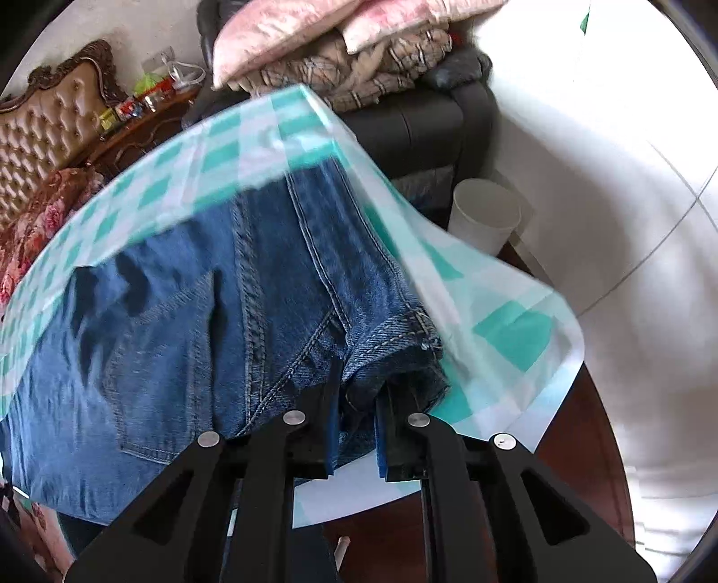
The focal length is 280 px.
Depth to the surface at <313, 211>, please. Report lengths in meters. Its depth is about 0.170 m.
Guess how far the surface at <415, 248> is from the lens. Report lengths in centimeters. About 19.6 cm from the camera.
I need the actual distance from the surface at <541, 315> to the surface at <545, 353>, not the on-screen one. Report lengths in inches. That's roughly 1.4 in.
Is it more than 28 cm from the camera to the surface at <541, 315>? No
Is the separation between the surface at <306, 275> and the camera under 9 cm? No
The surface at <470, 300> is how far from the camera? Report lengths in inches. 8.6 in.
